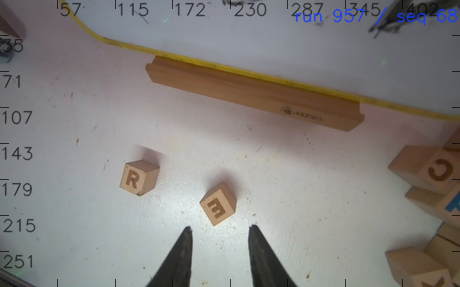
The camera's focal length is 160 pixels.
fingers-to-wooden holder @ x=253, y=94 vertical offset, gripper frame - Up 0.06 metres
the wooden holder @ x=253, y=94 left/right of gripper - Right
